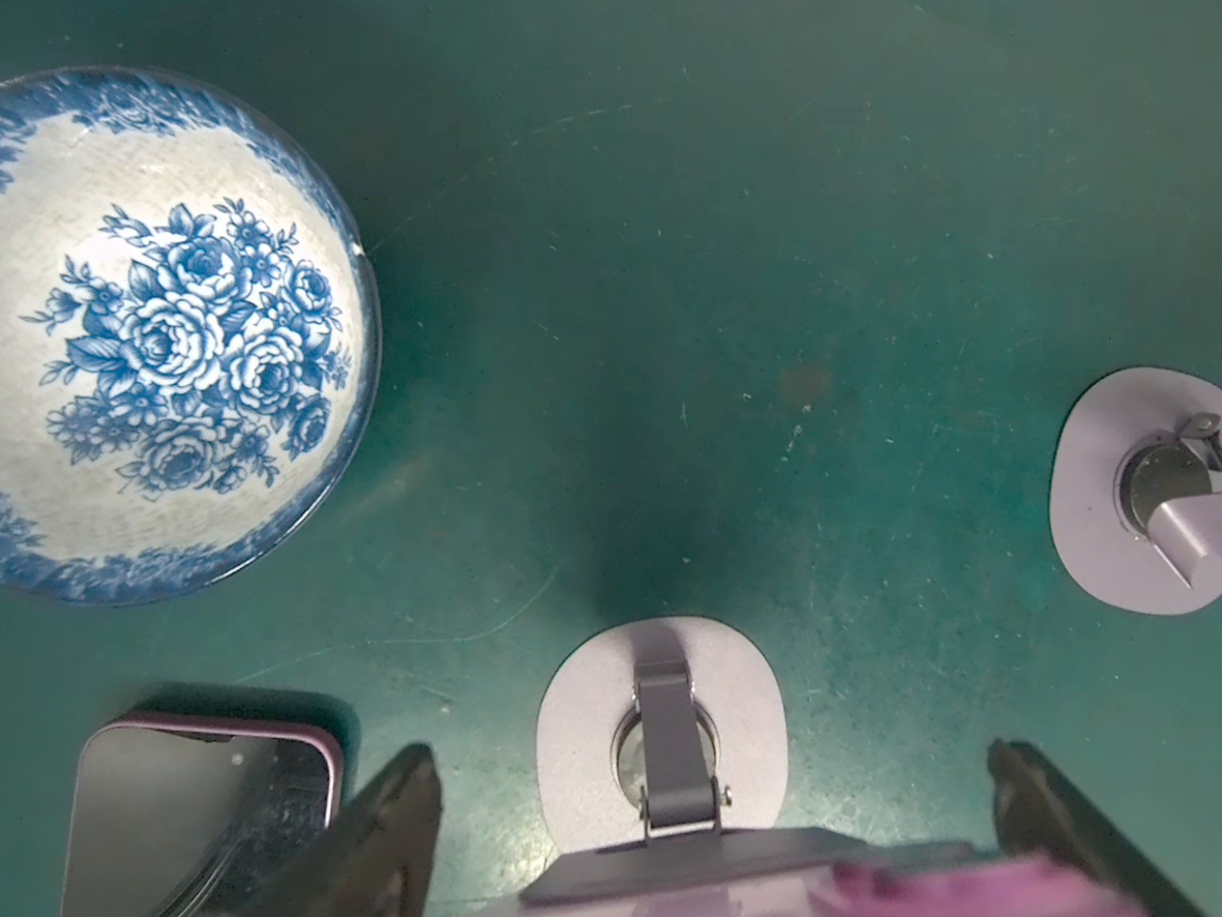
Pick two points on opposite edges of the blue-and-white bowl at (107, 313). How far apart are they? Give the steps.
True size ≈ 11.8 cm
Opposite edges: (80, 601), (126, 69)
Apparent size = sqrt((126 - 80)^2 + (601 - 69)^2) = 534 px
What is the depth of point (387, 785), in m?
0.083
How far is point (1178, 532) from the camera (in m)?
0.201
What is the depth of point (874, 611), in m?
0.240
